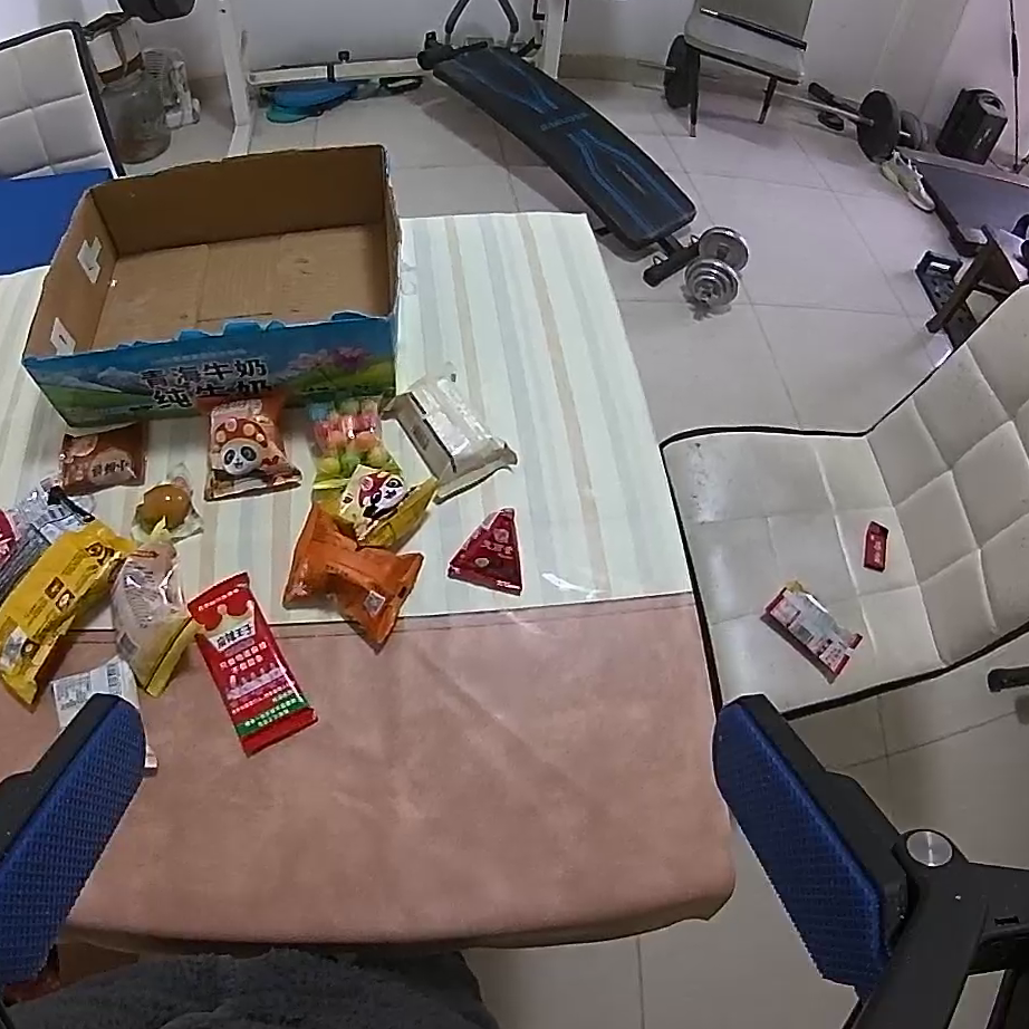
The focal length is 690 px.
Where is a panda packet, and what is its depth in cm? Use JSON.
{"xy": [247, 449], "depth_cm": 57.3}
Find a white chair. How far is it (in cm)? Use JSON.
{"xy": [959, 505], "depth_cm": 75.5}
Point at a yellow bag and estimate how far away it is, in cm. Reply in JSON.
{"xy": [49, 599], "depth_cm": 50.1}
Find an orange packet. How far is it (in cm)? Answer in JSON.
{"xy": [353, 577], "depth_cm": 50.9}
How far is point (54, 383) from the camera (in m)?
0.547
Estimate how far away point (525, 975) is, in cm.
95.2
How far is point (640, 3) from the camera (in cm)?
186.8
